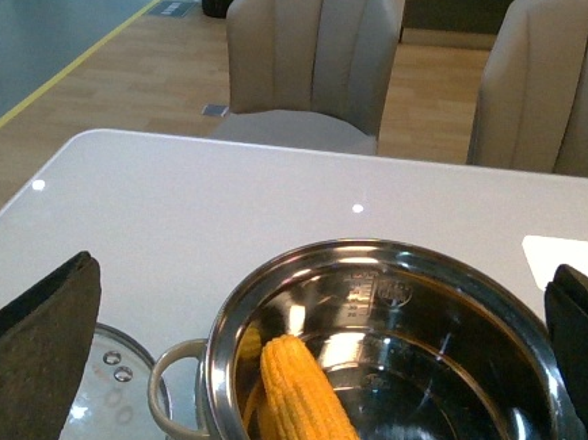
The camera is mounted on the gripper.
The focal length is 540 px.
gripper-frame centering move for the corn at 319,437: right 0.02 metres; down 0.24 metres
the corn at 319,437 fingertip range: 0.27 metres
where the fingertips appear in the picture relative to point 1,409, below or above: above
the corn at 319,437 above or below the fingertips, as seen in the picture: below
